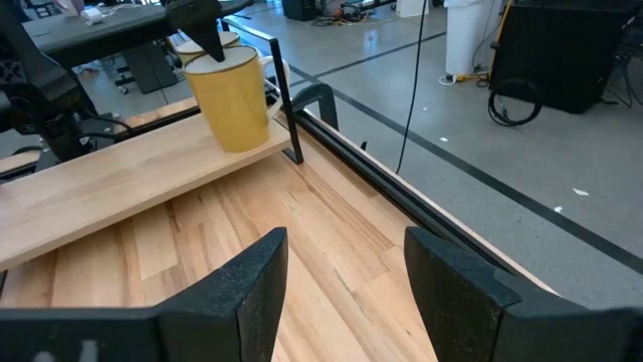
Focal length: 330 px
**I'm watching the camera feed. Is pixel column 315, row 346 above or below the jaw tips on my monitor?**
below

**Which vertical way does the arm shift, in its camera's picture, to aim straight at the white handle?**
up

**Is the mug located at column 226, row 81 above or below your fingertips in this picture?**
above

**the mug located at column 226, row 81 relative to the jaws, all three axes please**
left: 120 millimetres, then up: 32 millimetres, then forward: 306 millimetres

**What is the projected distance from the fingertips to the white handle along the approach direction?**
350 millimetres

